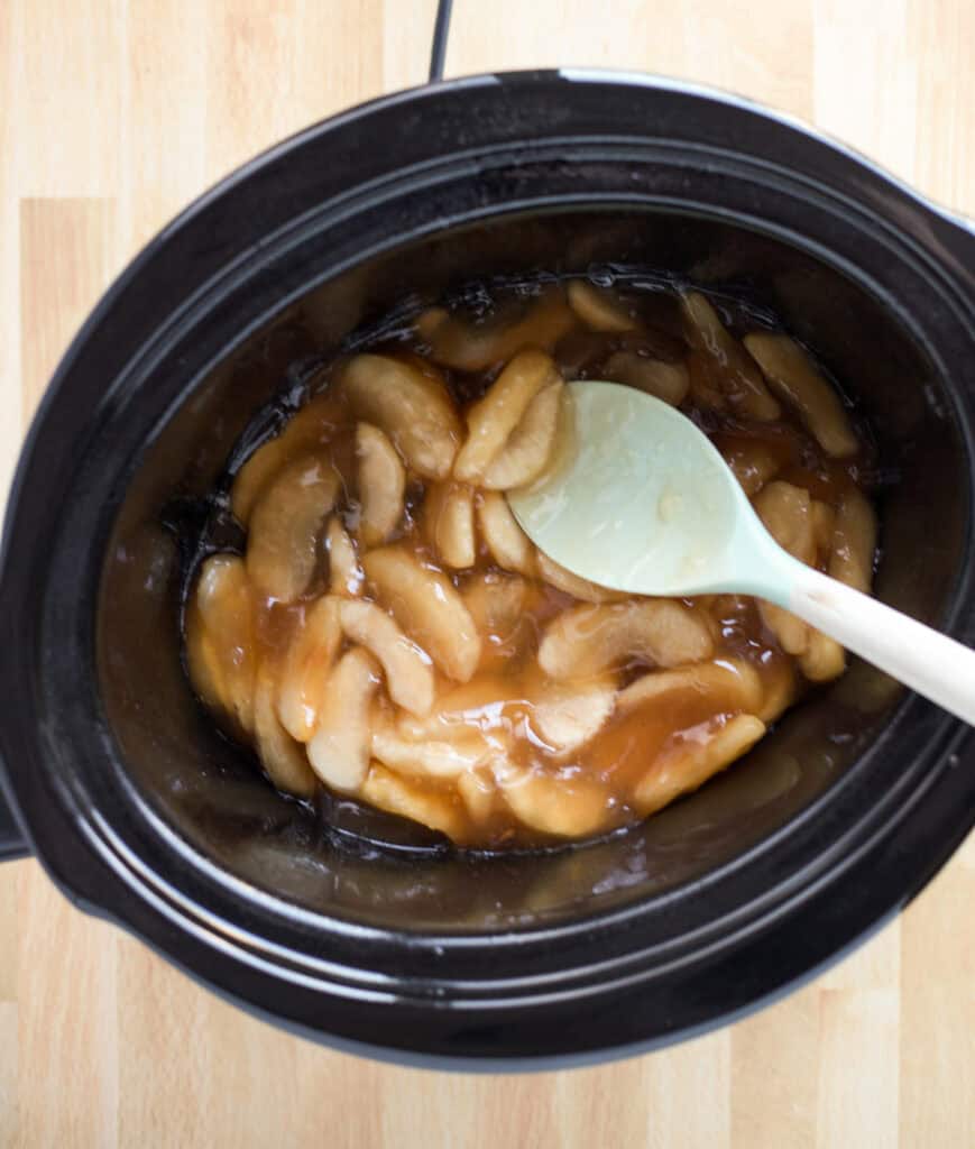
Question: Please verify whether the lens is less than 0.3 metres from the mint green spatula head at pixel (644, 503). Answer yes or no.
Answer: No.

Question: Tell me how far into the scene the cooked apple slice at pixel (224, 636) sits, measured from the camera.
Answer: It's 0.636 metres away.

